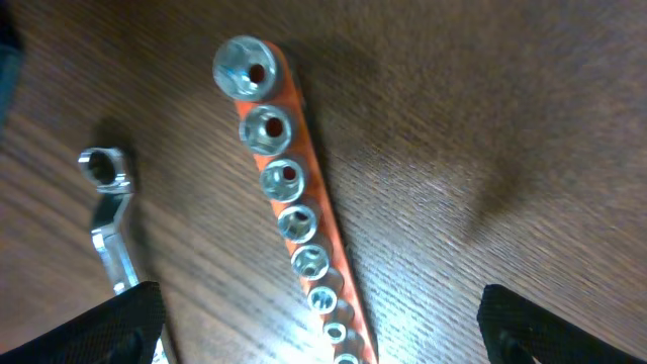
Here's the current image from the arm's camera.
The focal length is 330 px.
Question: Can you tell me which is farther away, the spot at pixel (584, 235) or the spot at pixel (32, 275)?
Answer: the spot at pixel (32, 275)

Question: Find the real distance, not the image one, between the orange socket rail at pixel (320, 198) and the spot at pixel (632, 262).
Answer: 0.106 m

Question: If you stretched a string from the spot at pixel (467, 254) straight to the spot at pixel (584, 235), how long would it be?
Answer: 0.038 m

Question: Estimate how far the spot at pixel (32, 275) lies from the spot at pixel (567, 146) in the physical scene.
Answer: 0.204 m

